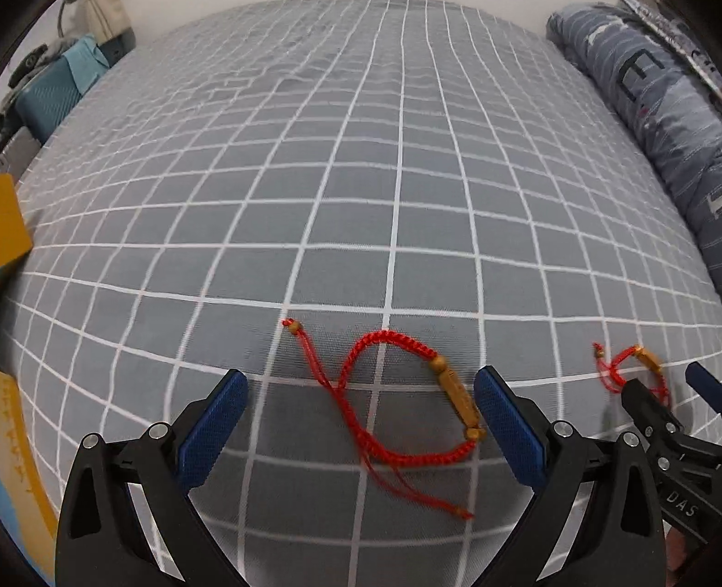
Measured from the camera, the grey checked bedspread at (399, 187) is 17.7 cm away.
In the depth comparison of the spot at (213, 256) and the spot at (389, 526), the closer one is the spot at (389, 526).
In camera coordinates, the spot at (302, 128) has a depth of 21.2 cm.
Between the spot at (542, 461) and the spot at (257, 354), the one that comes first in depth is the spot at (542, 461).
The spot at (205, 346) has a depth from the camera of 12.3 cm.
